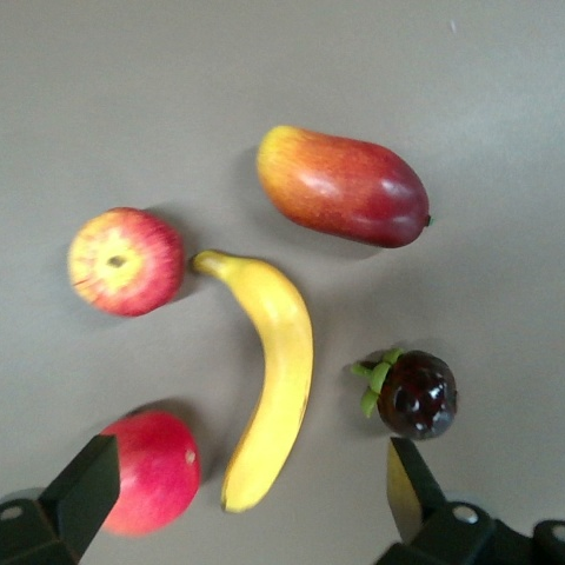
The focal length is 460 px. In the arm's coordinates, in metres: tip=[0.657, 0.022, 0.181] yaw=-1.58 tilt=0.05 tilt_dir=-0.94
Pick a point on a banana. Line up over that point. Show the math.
Banana: pixel (272, 381)
Going straight down, the gripper lands at: (259, 354)
Error right in the picture ≈ 0.009 m
Error up in the picture ≈ -0.013 m
Picture right, in the arm's axes = (cos(yaw), sin(yaw)) = (cos(-1.58), sin(-1.58)) = (-0.009, -1.000)
Picture up, in the arm's axes = (-sin(yaw), cos(yaw)) = (1.000, -0.009)
Move = error right × picture right + error up × picture up = 0.009 × (-0.009, -1.000) + (-0.013) × (1.000, -0.009) = (-0.013, -0.009) m
New position = tip + move = (0.657, 0.022) + (-0.013, -0.009) = (0.644, 0.013) m
Length of the move = √((-0.013)² + (-0.009)²) = 0.016 m
Lined up before the move (within 0.02 m)? 0.016 < 0.02, so yes
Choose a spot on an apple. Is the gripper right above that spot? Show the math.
Apple: pixel (126, 260)
Going straight down, the gripper lands at: (259, 354)
Error right in the picture ≈ -0.079 m
Error up in the picture ≈ 0.072 m
Picture right, in the arm's axes = (cos(yaw), sin(yaw)) = (cos(-1.58), sin(-1.58)) = (-0.009, -1.000)
Picture up, in the arm's axes = (-sin(yaw), cos(yaw)) = (1.000, -0.009)
Move = error right × picture right + error up × picture up = -0.079 × (-0.009, -1.000) + 0.072 × (1.000, -0.009) = (0.073, 0.078) m
New position = tip + move = (0.657, 0.022) + (0.073, 0.078) = (0.730, 0.100) m
Length of the move = √(0.073² + 0.078²) = 0.107 m
Lined up (within 0.02 m)? 0.107 ≥ 0.02, so no
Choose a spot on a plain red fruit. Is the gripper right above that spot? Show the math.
Plain red fruit: pixel (151, 471)
Going straight down, the gripper lands at: (259, 354)
Error right in the picture ≈ -0.069 m
Error up in the picture ≈ -0.061 m
Picture right, in the arm's axes = (cos(yaw), sin(yaw)) = (cos(-1.58), sin(-1.58)) = (-0.009, -1.000)
Picture up, in the arm's axes = (-sin(yaw), cos(yaw)) = (1.000, -0.009)
Move = error right × picture right + error up × picture up = -0.069 × (-0.009, -1.000) + (-0.061) × (1.000, -0.009) = (-0.060, 0.070) m
New position = tip + move = (0.657, 0.022) + (-0.060, 0.070) = (0.597, 0.092) m
Length of the move = √((-0.060)² + 0.070²) = 0.092 m
Lined up (within 0.02 m)? 0.092 ≥ 0.02, so no
